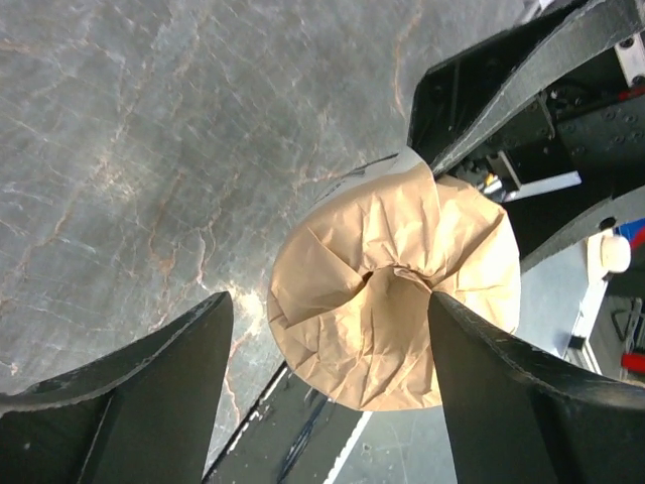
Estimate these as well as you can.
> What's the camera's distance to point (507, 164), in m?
0.244 m.
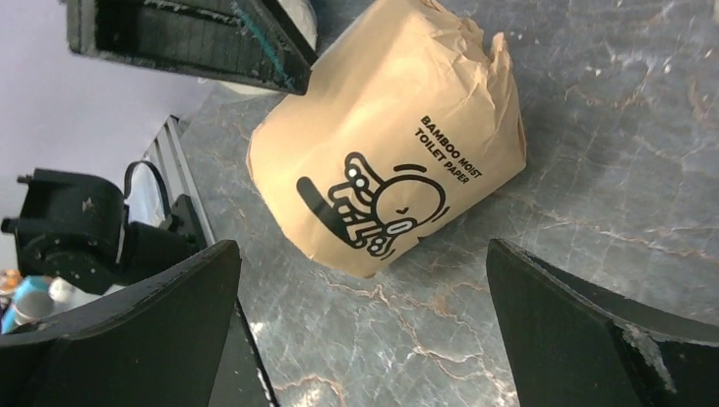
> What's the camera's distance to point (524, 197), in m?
0.226 m.
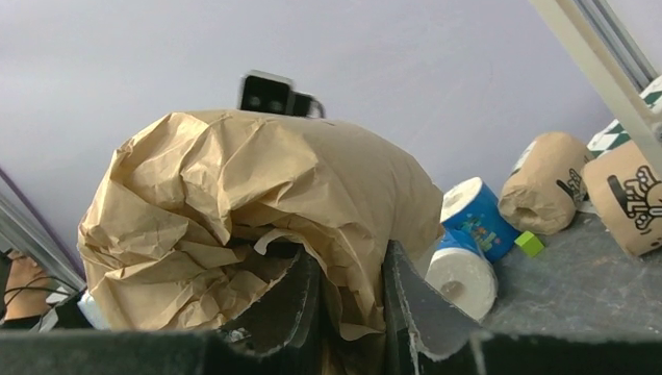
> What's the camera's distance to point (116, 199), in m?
0.127 m.
